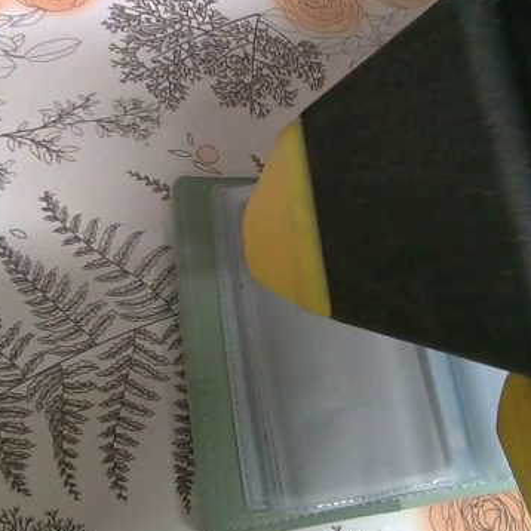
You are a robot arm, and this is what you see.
Input: Current distance from fingertips to the sage-green card holder located at column 330, row 421? Give it in millimetres. Return JSON.
Output: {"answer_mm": 93}
